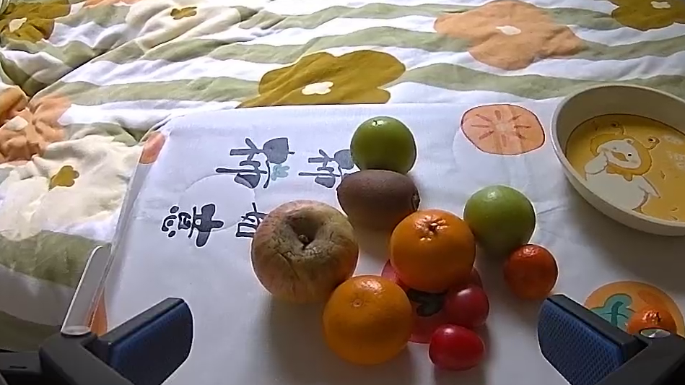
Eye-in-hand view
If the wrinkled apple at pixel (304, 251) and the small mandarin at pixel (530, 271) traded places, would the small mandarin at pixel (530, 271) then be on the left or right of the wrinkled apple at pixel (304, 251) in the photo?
Left.
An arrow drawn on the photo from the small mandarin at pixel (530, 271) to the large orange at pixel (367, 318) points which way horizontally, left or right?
Left.
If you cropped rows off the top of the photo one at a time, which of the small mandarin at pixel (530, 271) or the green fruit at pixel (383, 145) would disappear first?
The green fruit.
